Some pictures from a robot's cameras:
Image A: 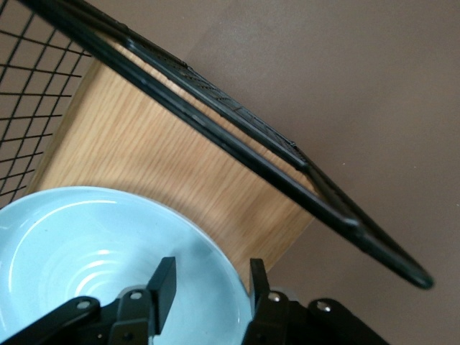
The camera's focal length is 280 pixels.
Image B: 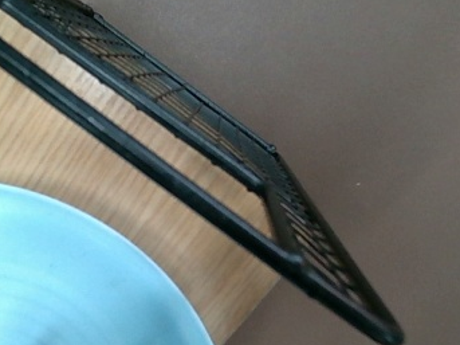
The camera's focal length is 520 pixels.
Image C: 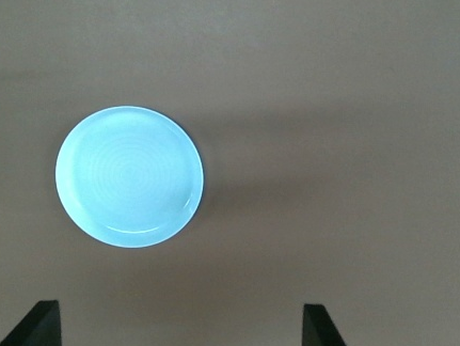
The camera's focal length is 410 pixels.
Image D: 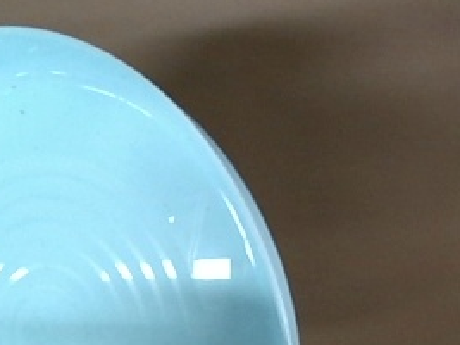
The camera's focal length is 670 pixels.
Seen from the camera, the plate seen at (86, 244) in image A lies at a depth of 16.9 cm.
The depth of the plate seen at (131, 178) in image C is 53.1 cm.
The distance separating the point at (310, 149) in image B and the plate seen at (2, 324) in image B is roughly 22.4 cm.
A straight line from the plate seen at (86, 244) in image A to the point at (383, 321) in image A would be 36.9 cm long.
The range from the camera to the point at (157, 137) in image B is 18.3 cm.
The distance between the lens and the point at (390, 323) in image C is 61.2 cm.
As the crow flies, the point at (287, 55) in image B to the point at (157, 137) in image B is 17.7 cm.
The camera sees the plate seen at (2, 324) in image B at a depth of 18.8 cm.
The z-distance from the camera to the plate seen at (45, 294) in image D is 17.9 cm.
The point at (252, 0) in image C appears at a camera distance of 49.0 cm.
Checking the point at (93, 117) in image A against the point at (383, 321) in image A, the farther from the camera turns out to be the point at (383, 321) in image A.
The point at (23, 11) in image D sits 41.2 cm from the camera.
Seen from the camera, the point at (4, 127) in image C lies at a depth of 50.9 cm.
